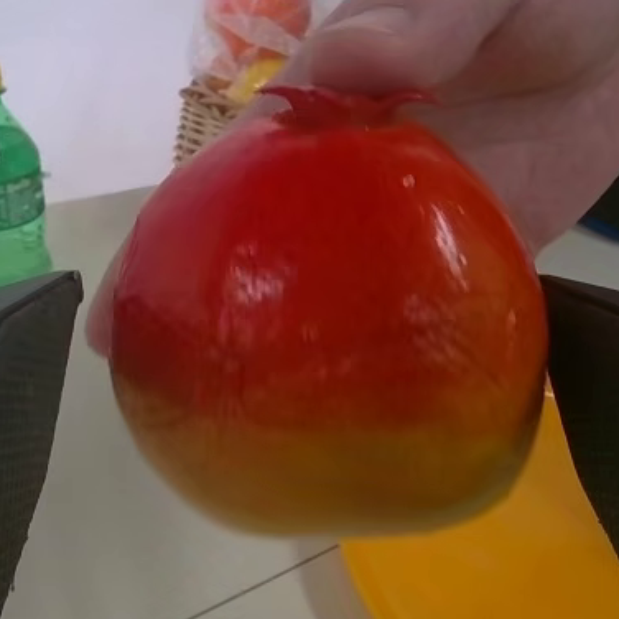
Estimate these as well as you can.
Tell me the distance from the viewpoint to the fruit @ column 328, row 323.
7.8 cm

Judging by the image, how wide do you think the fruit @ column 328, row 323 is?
6.0 cm

